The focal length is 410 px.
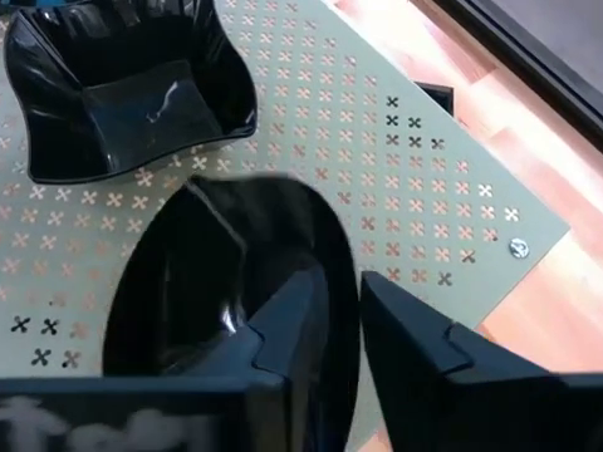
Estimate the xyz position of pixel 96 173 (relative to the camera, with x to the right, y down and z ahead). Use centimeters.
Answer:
(-8.4, -2.1, 16.9)

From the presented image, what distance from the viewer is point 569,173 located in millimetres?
377

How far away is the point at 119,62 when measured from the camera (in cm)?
19.3

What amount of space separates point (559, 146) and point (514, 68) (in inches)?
3.70

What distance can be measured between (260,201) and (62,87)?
104 mm

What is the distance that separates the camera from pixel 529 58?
406mm

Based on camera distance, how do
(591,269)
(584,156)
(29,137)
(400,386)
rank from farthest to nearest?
(584,156) → (591,269) → (29,137) → (400,386)

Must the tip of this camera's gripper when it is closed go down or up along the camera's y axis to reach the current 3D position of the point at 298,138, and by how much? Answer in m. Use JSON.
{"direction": "up", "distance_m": 0.061}

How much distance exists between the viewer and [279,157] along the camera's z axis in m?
0.196

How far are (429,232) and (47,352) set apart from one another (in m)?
0.163

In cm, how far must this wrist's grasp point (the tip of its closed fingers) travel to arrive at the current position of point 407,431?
4.0

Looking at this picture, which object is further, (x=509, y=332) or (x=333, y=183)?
(x=509, y=332)

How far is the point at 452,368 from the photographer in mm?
61

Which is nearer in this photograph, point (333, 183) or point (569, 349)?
point (333, 183)

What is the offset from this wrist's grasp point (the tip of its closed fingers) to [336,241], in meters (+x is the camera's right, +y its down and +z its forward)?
(0.001, -0.012, 0.045)

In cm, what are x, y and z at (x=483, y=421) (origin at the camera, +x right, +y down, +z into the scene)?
(2.3, 2.5, 5.1)

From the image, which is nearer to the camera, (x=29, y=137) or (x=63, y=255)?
(x=29, y=137)

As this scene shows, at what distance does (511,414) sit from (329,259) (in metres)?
0.102

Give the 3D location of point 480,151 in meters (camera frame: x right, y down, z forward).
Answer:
(0.088, -0.037, 0.201)

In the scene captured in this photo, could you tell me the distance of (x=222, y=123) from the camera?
0.191m

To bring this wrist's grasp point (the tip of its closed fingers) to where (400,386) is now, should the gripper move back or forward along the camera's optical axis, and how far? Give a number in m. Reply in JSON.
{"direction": "back", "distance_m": 0.030}

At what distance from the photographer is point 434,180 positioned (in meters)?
0.195

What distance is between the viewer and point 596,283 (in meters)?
0.341

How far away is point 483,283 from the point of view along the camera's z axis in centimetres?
17.6

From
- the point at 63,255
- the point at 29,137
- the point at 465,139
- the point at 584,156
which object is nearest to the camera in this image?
the point at 29,137

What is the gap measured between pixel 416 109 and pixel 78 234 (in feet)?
0.555

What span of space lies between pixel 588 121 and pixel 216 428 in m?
0.463
